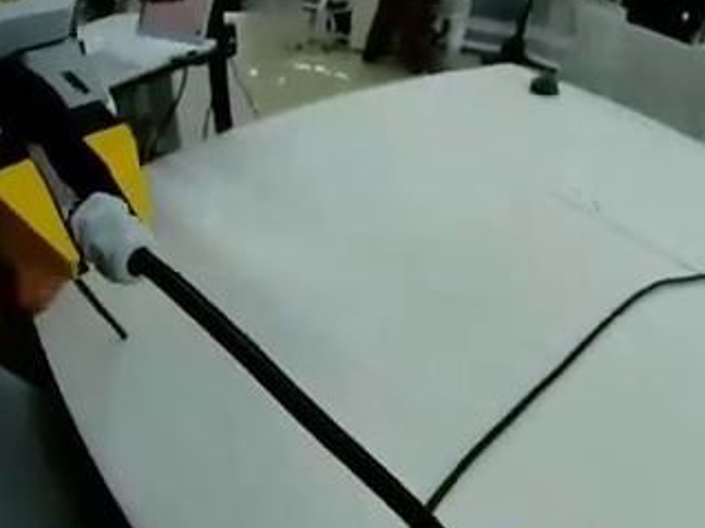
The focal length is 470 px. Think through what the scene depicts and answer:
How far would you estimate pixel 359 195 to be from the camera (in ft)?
1.810

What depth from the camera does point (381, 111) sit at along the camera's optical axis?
2.586 ft

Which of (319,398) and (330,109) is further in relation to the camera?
(330,109)

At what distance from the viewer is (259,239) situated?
0.481 metres

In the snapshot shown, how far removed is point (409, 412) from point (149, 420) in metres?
0.194

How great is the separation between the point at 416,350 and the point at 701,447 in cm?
24.9

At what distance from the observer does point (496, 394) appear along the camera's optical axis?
0.326 meters

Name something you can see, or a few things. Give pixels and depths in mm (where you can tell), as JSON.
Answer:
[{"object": "gland", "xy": [109, 239], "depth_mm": 124}, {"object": "cable", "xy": [295, 409]}]

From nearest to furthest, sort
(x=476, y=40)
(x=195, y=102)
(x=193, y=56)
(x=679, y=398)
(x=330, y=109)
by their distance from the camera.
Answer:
(x=679, y=398) → (x=193, y=56) → (x=330, y=109) → (x=195, y=102) → (x=476, y=40)

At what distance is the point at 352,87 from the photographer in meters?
3.218

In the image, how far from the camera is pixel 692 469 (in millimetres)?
256

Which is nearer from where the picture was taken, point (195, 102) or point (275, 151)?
point (275, 151)

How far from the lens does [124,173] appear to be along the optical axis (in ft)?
0.506

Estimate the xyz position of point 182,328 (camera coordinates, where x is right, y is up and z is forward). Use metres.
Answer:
(-0.149, -0.051, 0.384)

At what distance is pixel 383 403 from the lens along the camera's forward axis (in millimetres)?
322

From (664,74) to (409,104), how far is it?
751mm

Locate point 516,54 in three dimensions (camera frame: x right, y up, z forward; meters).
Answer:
(0.861, 1.221, 2.350)

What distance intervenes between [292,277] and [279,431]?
0.164m
